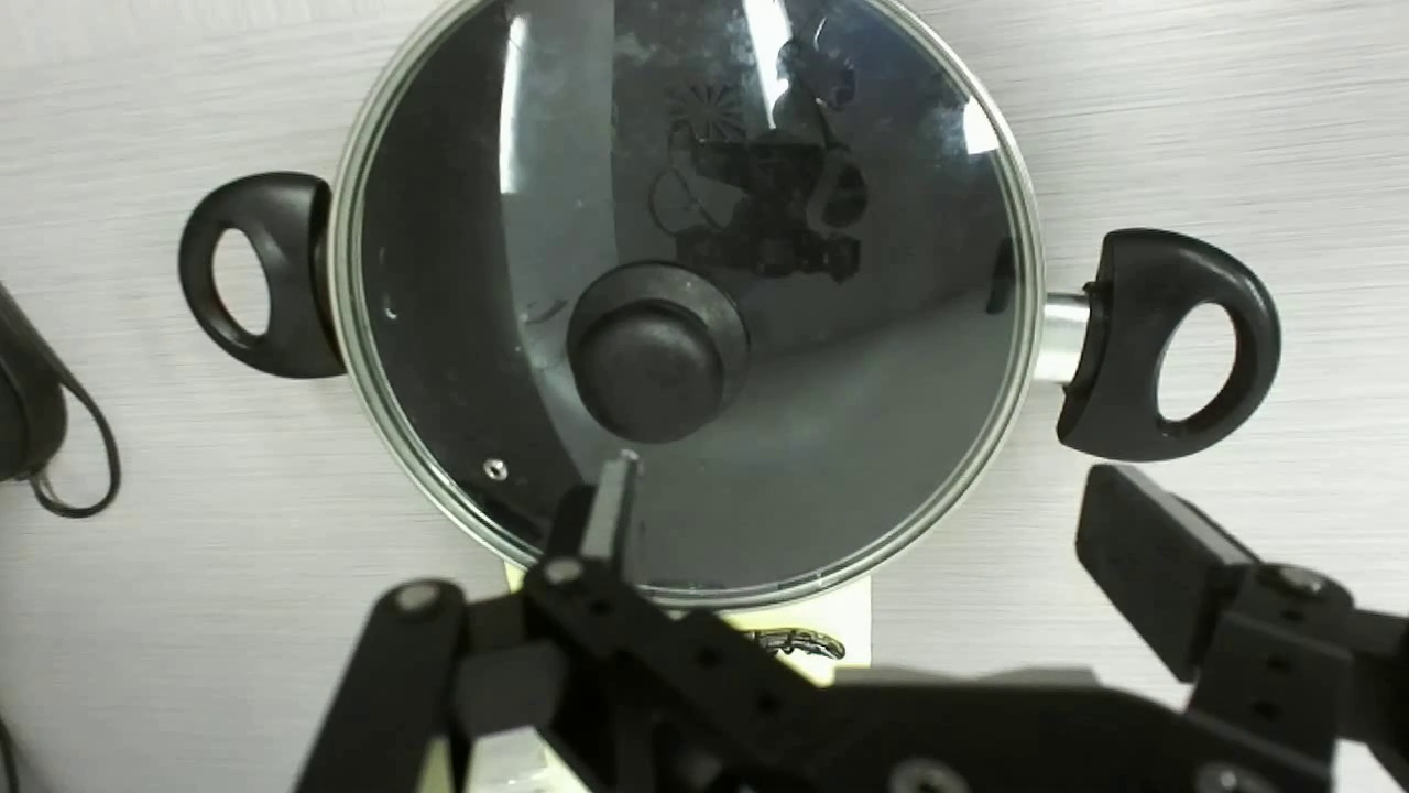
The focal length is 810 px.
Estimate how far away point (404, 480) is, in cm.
47.8
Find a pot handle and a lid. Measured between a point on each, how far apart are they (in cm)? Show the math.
Pot handle: at (1125, 368), depth: about 26.9 cm
Lid: at (859, 375), depth: about 28.4 cm
Difference across the image: about 8.6 cm
Depth difference = 28.4 - 26.9 = 1.5 cm
Straight-line distance = sqrt(difference across the image^2 + depth difference^2) = sqrt(8.6^2 + 1.5^2) = 8.7 cm
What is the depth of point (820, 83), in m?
0.257
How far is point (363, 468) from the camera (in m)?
0.479
